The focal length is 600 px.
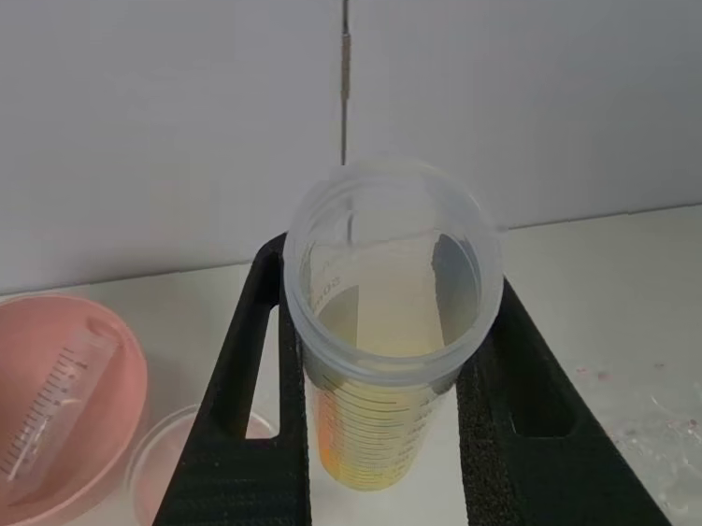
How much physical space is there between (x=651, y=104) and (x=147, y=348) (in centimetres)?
40.6

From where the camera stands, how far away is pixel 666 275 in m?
0.499

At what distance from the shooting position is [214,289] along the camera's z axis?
18.93 inches

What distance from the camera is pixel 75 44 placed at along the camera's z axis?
32.4cm

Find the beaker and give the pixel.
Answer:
[163,464]

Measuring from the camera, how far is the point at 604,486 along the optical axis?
0.071 meters

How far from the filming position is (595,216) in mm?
528

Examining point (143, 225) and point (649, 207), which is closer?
point (143, 225)

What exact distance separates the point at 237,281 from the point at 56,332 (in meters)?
0.143

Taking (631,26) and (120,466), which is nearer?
(120,466)

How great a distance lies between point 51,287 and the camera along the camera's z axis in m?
0.474

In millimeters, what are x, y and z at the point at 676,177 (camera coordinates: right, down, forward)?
(266, -70, 506)

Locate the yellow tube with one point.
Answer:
(376, 407)

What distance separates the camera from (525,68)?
1.289 ft

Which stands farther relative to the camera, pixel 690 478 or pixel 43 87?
pixel 690 478

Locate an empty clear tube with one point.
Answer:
(47, 407)

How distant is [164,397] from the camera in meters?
0.422

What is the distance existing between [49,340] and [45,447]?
75 millimetres

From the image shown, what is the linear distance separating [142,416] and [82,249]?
0.566 feet

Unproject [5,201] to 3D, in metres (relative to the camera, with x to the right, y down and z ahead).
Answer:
(-0.235, -0.042, 0.397)
